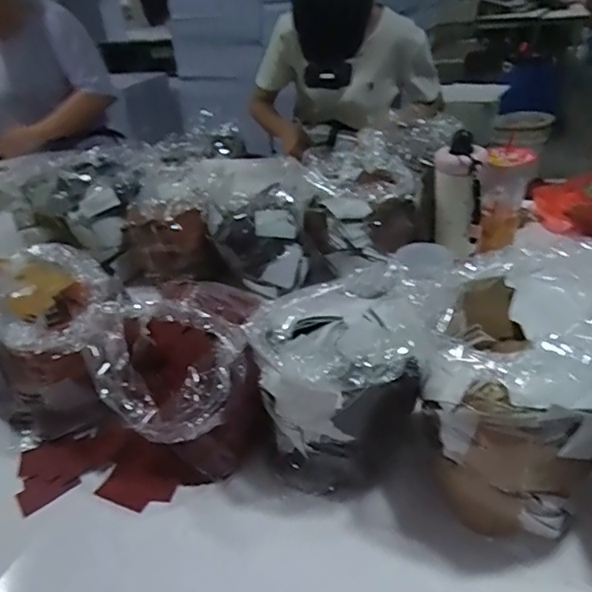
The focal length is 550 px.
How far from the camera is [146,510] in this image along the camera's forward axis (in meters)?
0.600

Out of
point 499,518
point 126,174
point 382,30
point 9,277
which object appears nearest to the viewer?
point 499,518

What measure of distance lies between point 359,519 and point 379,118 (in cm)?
82.2

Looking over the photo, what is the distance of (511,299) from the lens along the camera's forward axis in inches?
24.26

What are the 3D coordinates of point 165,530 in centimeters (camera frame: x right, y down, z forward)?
(-13.9, 24.9, 58.5)

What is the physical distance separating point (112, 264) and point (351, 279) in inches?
24.36

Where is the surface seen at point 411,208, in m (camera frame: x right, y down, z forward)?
(0.202, -0.153, 0.961)

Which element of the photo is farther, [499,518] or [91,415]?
[91,415]

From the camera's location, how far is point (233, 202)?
0.950 meters

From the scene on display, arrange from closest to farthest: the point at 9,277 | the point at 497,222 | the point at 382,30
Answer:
the point at 9,277 < the point at 497,222 < the point at 382,30

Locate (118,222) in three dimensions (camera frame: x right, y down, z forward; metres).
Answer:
(-0.349, -0.144, 1.079)

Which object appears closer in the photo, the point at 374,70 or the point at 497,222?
the point at 497,222

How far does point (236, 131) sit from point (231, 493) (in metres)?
1.519

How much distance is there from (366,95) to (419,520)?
119.0cm

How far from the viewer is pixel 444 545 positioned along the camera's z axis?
523 millimetres

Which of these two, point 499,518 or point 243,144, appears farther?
point 243,144

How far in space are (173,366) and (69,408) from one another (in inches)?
5.93

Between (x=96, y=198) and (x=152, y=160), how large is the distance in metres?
0.145

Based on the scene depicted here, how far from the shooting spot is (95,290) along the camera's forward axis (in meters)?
0.668

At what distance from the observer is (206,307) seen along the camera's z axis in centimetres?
64.6

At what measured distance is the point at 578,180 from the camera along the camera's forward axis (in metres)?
1.169

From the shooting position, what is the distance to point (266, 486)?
60.4 centimetres

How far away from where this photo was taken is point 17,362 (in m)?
0.683
